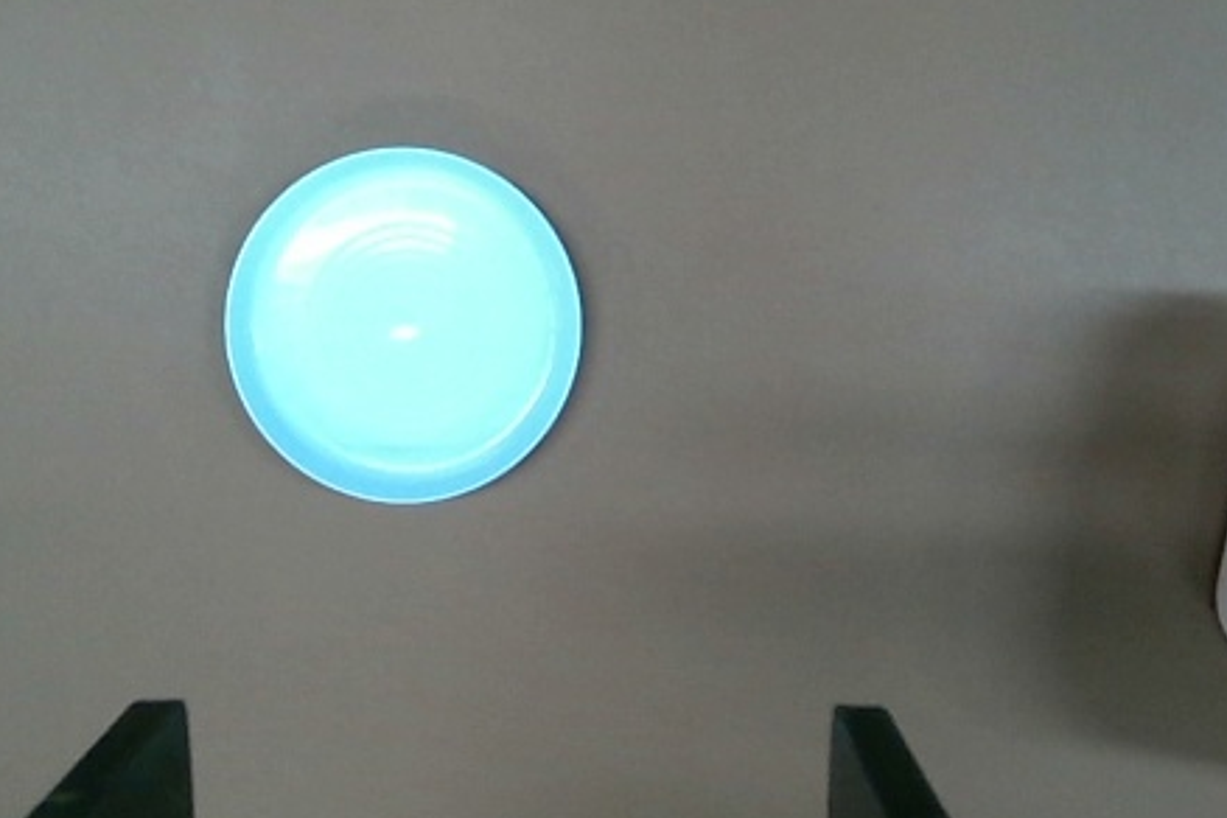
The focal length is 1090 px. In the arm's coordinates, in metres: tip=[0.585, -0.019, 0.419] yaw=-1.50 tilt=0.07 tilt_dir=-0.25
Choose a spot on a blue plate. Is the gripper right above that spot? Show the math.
Blue plate: pixel (404, 301)
Spot straight below the gripper: (542, 458)
Gap right in the picture ≈ -0.071 m
Gap up in the picture ≈ 0.086 m
Picture right, in the arm's axes = (cos(yaw), sin(yaw)) = (cos(-1.50), sin(-1.50)) = (0.071, -0.997)
Picture up, in the arm's axes = (-sin(yaw), cos(yaw)) = (0.997, 0.071)
Move = gap right * picture right + gap up * picture up = -0.071 * (0.071, -0.997) + 0.086 * (0.997, 0.071) = (0.081, 0.077) m
Target = tip + move = (0.585, -0.019) + (0.081, 0.077) = (0.666, 0.058) m
Length of the move = sqrt(0.081^2 + 0.077^2) = 0.112 m
Lined up (within 0.02 m)? 0.112 >= 0.02, so no
